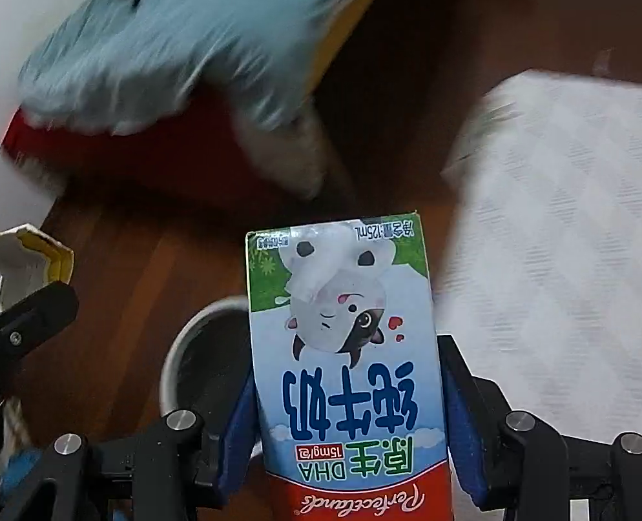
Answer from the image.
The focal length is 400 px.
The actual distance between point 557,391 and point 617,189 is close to 0.19 m.
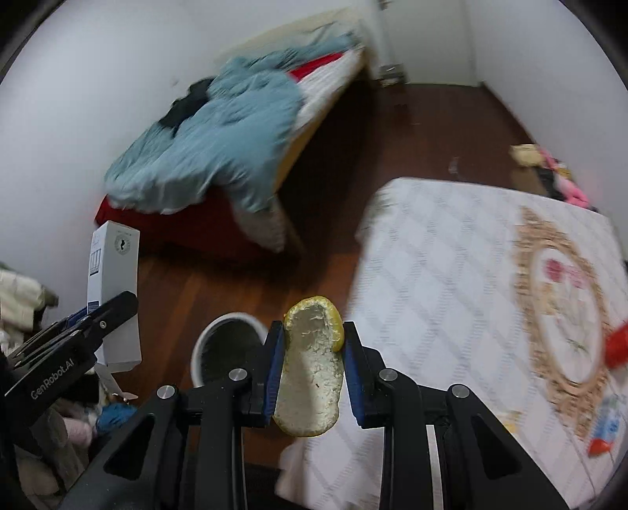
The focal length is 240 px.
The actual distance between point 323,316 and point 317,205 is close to 1.05 m.
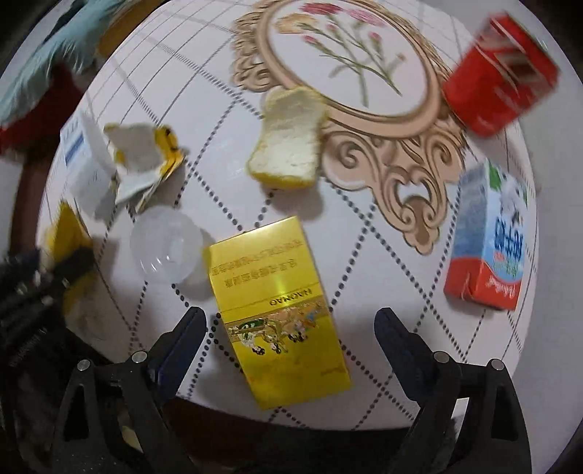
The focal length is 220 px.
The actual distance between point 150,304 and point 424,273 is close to 0.20 m.
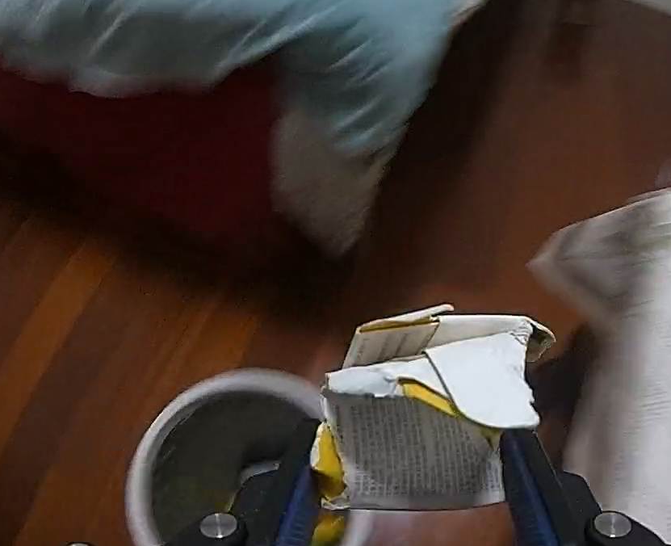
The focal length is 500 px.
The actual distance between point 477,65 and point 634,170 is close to 0.57 m.
